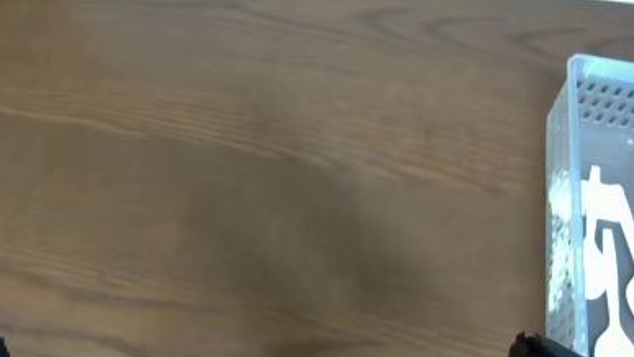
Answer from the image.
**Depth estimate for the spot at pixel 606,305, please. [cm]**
Looks like 52.7 cm.

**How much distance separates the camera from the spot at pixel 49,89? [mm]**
Maybe 635 mm.

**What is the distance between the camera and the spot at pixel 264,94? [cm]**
64.8 cm from the camera.

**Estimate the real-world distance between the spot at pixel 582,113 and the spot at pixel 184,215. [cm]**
Roughly 46.2 cm in a straight line.

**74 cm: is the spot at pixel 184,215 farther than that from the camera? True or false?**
False

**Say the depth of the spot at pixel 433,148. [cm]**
Roughly 61.8 cm from the viewpoint.

